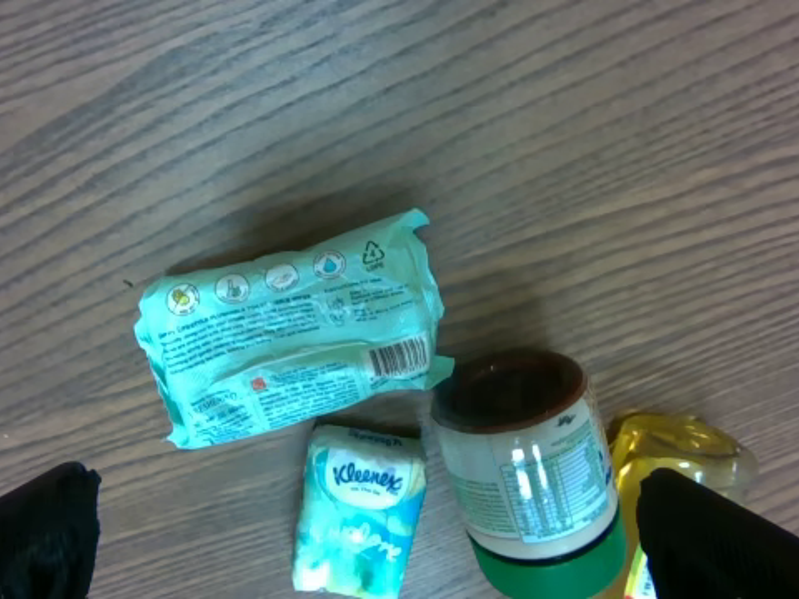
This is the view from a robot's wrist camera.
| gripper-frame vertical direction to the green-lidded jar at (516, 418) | down |
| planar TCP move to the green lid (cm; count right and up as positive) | [7.4, -11.1] |
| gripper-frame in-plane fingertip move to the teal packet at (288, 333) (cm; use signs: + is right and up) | [-3.8, -3.3] |
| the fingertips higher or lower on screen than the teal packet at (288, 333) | lower |
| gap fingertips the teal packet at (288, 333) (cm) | 13.1 |
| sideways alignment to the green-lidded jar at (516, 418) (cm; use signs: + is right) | 4.9 |
